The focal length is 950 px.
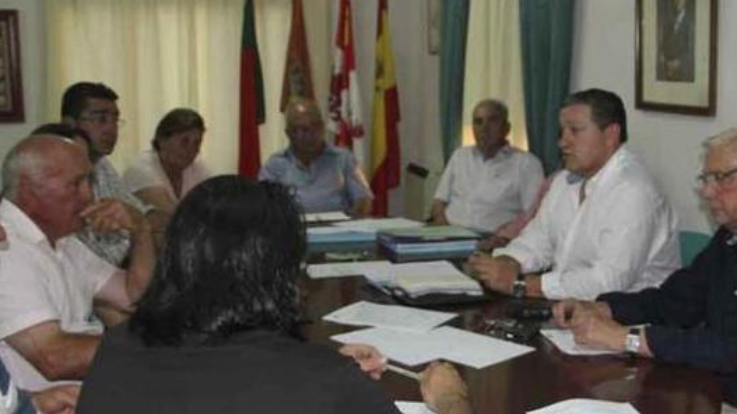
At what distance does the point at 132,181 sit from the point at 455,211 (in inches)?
64.3

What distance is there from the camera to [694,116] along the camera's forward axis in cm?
349

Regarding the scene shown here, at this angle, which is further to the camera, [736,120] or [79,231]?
[736,120]

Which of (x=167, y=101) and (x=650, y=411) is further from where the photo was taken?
(x=167, y=101)

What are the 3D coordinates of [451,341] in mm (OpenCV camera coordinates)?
(189, 308, 2146)

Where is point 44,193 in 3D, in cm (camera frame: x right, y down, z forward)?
(-76, -3, 229)

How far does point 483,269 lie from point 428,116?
144 inches

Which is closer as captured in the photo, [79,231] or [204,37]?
[79,231]

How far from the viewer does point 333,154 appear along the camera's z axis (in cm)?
495

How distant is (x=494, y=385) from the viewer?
186 cm

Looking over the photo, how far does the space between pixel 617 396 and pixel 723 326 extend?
19.3 inches

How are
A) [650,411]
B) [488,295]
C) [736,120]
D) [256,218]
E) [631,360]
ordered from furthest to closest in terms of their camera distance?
1. [736,120]
2. [488,295]
3. [631,360]
4. [650,411]
5. [256,218]

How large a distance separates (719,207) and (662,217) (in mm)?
627

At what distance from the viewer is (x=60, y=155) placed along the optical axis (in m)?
2.30

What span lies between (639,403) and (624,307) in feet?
2.59

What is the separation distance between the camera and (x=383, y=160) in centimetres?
613

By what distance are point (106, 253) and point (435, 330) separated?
127 centimetres

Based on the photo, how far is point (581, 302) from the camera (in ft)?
7.83

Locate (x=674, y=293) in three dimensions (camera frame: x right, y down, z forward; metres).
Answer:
(0.83, 0.23, 2.52)

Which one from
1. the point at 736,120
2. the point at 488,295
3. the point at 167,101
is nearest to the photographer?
the point at 488,295

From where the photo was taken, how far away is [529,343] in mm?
2138

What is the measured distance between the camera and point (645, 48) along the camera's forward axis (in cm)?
381

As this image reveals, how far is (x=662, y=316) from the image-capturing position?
251 cm
